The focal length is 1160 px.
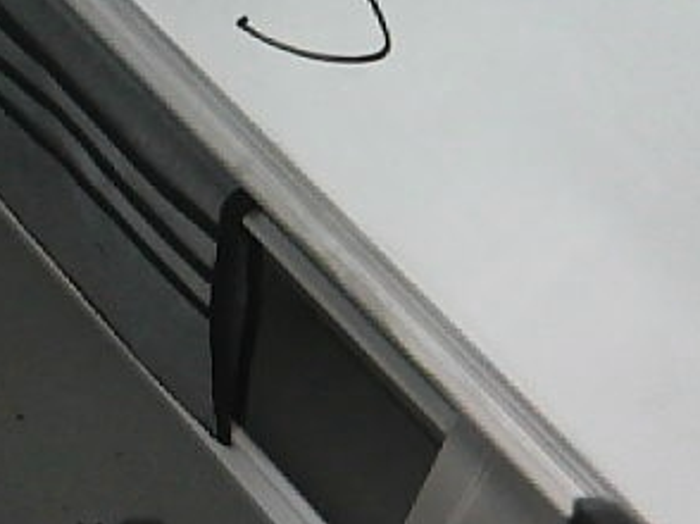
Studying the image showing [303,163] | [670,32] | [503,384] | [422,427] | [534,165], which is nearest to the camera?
[670,32]

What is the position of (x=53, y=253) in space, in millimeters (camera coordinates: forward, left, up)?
(800, 202, 6)

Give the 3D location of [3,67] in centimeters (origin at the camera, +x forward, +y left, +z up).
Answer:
(63.2, 18.5, 10.4)

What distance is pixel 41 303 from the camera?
127.3 centimetres

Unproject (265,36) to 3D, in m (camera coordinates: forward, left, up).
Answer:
(0.392, 0.028, 0.075)

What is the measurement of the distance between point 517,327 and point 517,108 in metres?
0.067

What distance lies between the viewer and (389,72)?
366 mm

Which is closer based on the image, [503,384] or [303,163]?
[503,384]

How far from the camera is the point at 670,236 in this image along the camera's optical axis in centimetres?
32.1

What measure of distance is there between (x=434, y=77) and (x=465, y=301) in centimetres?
7.0

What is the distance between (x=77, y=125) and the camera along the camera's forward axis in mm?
604

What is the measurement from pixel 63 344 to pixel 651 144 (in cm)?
101.7

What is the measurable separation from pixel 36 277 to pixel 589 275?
103.5 cm

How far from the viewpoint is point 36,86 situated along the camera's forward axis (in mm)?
617

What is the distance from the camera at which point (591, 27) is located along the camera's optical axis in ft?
1.060

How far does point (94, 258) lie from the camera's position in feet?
2.344

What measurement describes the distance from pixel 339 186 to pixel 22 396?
2.990 feet

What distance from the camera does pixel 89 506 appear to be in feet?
3.829

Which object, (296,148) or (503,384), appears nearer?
(503,384)

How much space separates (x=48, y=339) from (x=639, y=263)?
1012 mm

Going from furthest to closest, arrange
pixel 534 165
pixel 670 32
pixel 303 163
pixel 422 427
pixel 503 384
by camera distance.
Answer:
pixel 422 427
pixel 303 163
pixel 503 384
pixel 534 165
pixel 670 32

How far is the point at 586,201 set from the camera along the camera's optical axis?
334 mm
